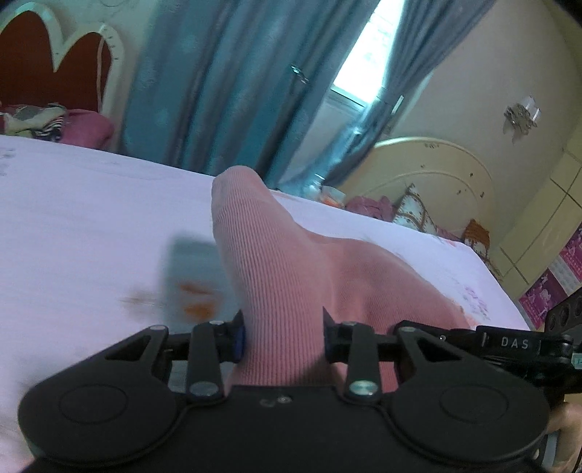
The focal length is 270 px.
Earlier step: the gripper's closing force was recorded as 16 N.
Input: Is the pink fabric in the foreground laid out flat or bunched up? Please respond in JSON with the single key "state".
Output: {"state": "bunched up"}
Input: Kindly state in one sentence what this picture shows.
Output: The picture shows a dark gripper holding a piece of pink fabric over a pale surface in a room with blue-grey curtains.
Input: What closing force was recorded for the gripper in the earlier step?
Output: 16 N
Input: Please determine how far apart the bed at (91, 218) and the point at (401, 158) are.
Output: 153.8 centimetres
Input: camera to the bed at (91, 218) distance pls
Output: 25.8 centimetres
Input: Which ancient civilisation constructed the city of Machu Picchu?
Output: The Inca civilisation
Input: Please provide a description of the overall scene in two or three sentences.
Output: A dark gripper in the foreground holds a draped piece of dusty pink fabric above a broad, pale surface. Behind it are blue-grey curtains beside a bright window, a rounded cream-coloured panel, and several cushions or folded fabrics. A person holding a black device marked "HOVERLABS" is partly visible at the right edge.
